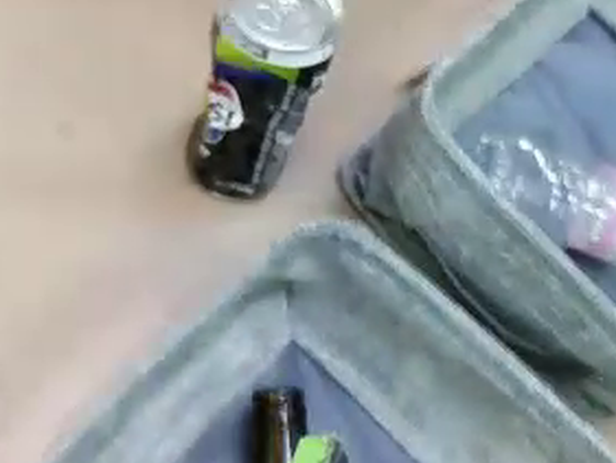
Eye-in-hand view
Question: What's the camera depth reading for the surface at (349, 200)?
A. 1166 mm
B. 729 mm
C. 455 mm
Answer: C

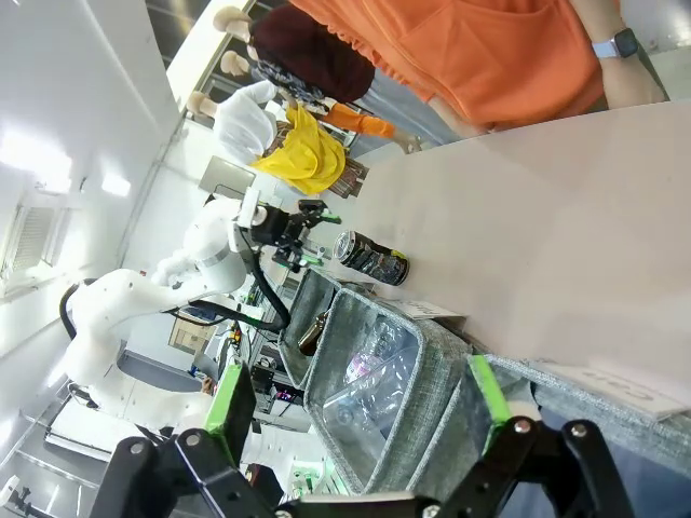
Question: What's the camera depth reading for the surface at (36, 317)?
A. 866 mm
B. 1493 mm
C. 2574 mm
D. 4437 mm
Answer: C

